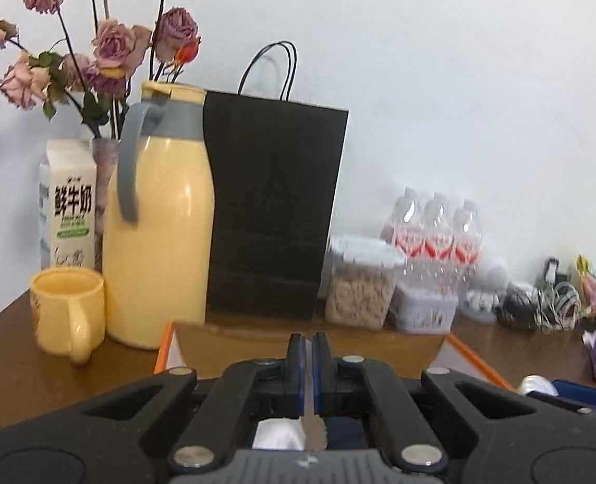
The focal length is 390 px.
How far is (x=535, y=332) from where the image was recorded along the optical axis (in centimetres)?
67.8

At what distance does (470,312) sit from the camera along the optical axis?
72.9 centimetres

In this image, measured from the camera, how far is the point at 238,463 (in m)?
0.06

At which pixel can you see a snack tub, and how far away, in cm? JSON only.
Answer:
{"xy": [362, 285], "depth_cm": 59.1}

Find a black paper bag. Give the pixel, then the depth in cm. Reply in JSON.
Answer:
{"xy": [276, 212], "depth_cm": 57.4}

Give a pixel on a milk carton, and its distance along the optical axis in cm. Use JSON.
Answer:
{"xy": [67, 212], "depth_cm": 47.1}

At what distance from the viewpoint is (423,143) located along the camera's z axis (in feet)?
2.24

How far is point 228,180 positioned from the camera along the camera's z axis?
56.3 cm

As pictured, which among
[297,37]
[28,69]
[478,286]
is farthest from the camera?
[478,286]

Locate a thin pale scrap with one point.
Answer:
(315,431)

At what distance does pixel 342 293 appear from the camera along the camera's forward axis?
0.60m

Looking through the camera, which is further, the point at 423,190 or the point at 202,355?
the point at 423,190

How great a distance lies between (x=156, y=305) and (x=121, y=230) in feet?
0.32

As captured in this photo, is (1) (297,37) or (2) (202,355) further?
(1) (297,37)

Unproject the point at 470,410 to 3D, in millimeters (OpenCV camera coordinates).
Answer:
(36, 35, 71)

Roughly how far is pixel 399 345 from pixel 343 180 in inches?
13.47

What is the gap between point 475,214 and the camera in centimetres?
69.8

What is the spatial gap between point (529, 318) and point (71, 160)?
2.858 ft

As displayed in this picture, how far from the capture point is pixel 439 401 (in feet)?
0.26

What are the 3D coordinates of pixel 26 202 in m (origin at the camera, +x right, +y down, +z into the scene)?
(-0.527, -0.077, 0.622)

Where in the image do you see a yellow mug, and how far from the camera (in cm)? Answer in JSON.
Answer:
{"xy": [67, 311], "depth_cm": 36.4}

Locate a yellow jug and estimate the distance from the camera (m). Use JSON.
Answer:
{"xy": [156, 238], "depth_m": 0.416}

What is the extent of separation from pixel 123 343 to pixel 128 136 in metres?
0.25
